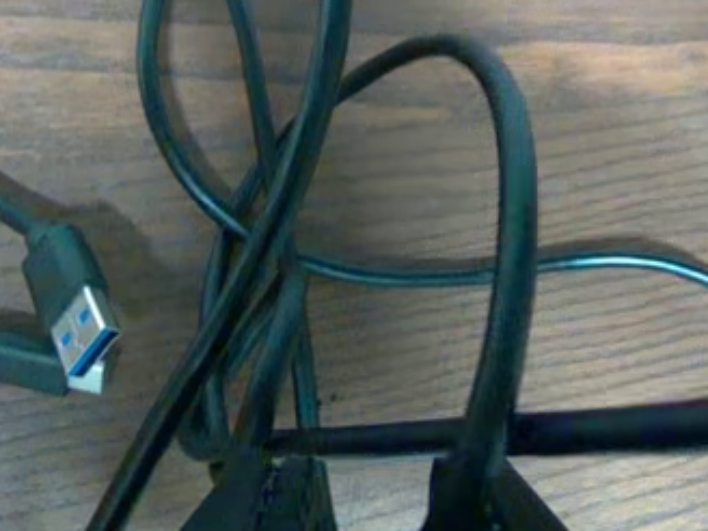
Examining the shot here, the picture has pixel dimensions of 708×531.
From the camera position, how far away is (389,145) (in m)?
0.178

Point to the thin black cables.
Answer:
[607, 260]

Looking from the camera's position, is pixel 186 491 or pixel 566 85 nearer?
pixel 186 491

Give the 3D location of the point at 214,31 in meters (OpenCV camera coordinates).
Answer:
(-0.035, -0.059, 0.176)

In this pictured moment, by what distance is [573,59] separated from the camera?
0.639 feet

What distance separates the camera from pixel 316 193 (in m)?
0.171

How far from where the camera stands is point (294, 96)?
176 millimetres

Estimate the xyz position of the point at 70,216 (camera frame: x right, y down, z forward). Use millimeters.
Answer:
(-64, -11, 159)

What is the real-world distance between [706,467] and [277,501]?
0.136m

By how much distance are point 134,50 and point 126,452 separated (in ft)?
0.309

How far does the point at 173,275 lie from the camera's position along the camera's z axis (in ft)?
0.526

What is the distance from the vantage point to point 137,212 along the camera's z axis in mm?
162

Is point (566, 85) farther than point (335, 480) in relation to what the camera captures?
Yes

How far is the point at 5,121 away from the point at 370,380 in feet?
0.337

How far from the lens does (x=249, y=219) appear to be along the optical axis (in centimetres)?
16.4

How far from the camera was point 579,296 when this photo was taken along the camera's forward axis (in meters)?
0.179

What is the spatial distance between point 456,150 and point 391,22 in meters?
0.039
